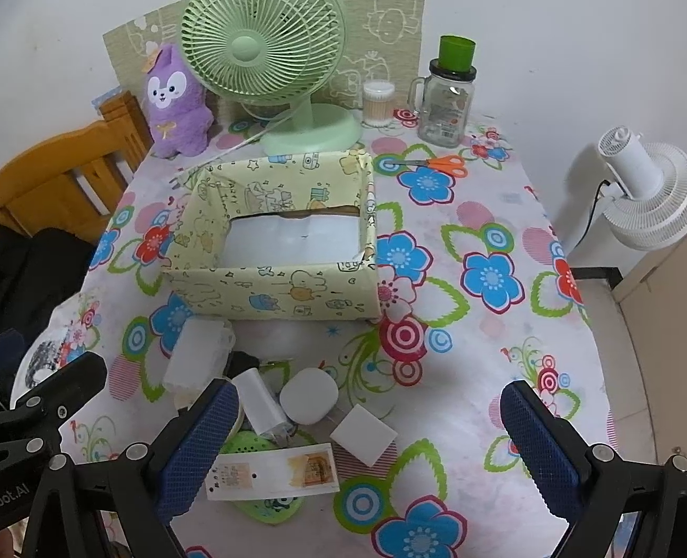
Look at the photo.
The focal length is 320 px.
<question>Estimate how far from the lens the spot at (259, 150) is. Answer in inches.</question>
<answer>20.3 inches</answer>
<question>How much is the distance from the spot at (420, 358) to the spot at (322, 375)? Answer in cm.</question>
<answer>9.8 centimeters</answer>
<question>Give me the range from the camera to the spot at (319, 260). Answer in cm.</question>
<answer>37.4 centimeters</answer>
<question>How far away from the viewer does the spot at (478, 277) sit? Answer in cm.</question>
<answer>35.5 centimeters</answer>
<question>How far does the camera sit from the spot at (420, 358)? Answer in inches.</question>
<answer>12.2 inches</answer>
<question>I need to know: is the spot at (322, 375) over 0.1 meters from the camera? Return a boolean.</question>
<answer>true</answer>
